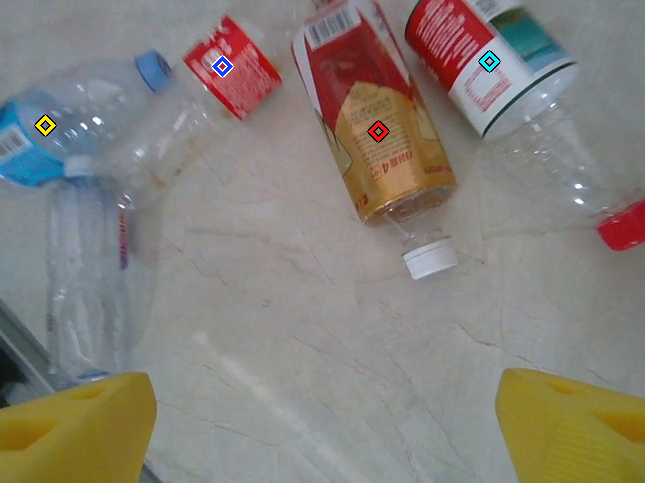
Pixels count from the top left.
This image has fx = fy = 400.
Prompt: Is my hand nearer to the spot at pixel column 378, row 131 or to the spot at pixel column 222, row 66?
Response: Closer one's the spot at pixel column 378, row 131.

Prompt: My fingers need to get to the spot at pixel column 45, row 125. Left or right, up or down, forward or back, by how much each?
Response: I'd say 223mm to the left, 17mm up and 258mm forward.

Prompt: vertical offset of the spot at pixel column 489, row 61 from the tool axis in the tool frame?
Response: Jog 67mm up.

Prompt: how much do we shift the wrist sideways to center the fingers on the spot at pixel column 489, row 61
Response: About 96mm to the right.

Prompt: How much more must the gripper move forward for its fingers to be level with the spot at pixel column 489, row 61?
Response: About 180mm, forward only.

